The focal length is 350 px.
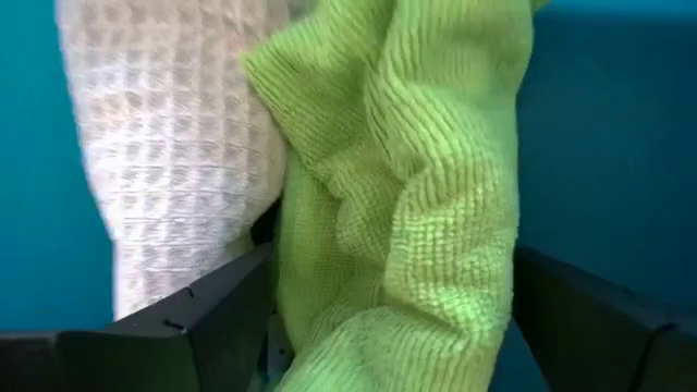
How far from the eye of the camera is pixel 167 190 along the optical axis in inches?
4.28

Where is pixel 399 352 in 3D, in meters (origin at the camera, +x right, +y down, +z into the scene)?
(0.010, 0.033, 0.077)

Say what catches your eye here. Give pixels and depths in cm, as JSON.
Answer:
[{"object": "green towel", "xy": [414, 196], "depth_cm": 7.9}, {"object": "grey towel", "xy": [174, 142], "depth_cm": 11.0}]

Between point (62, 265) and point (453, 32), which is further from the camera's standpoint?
point (62, 265)

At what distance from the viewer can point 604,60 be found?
0.370 feet

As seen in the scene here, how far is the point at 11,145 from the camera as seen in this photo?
20.1 centimetres

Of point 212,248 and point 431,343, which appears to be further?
point 212,248

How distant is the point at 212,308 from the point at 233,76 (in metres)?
0.08

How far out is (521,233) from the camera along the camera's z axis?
0.13m

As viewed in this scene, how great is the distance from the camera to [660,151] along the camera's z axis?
113mm

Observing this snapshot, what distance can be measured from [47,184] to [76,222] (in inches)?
1.11

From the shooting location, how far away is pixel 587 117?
11.7cm

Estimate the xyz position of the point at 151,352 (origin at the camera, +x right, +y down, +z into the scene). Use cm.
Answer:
(-2.8, 2.1, 4.9)

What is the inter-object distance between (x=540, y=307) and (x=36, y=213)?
26.2 cm

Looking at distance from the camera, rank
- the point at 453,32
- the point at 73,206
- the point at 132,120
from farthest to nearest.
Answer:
the point at 73,206, the point at 132,120, the point at 453,32

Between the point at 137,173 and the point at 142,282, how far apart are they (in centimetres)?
3.4

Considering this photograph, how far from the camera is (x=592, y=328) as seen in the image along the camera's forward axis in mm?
66

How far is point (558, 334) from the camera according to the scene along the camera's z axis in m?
0.07
